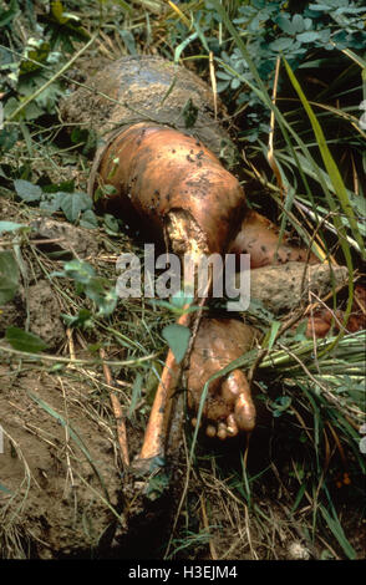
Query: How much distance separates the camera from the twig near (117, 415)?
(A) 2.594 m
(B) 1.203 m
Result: B
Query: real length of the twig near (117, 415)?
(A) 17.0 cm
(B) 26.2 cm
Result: A
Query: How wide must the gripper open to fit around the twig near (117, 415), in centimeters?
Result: 1.1 cm
